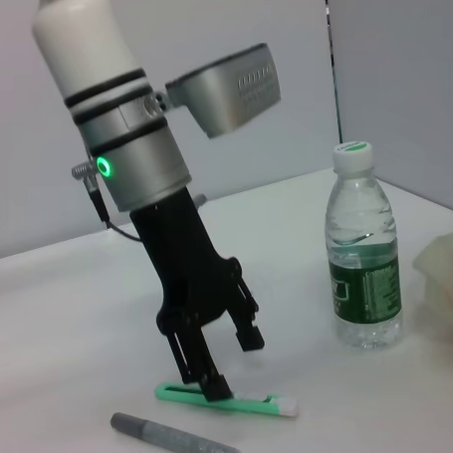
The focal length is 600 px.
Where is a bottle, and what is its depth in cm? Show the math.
Position in the image: (363, 264)
Endpoints: (351, 141), (372, 347)
Apparent size = sqrt((372 - 351)^2 + (347 - 141)^2) = 207 px
Real size: about 17.8 cm
Distance = focal length * real size / apparent size = 600 * 17.8 / 207 = 51.6 cm
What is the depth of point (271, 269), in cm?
69.8
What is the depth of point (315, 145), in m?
1.001
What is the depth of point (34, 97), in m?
0.823
